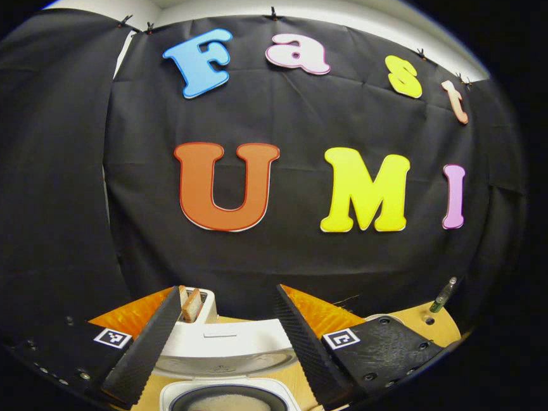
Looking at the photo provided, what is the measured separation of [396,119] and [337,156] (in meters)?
0.297

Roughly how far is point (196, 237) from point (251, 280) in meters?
0.233

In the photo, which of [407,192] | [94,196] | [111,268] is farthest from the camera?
[407,192]

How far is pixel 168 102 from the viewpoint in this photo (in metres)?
0.500

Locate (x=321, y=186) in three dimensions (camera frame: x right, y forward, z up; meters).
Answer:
(0.143, 0.588, 0.063)

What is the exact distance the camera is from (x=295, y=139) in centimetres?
56.2

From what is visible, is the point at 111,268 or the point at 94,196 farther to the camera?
the point at 111,268

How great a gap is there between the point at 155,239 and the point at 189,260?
13.1 centimetres

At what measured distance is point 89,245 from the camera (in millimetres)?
402

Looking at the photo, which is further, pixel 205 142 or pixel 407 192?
pixel 407 192

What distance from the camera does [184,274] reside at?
569 millimetres

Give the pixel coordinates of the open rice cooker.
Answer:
[230,402]

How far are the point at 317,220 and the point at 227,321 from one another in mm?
458

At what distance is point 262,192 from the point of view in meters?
0.577

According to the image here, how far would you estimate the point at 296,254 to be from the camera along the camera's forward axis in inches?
23.73

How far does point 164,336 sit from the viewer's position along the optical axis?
0.277 ft

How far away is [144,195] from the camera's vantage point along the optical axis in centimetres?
51.7

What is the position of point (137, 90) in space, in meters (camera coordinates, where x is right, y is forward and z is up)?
(-0.430, 0.453, 0.443)
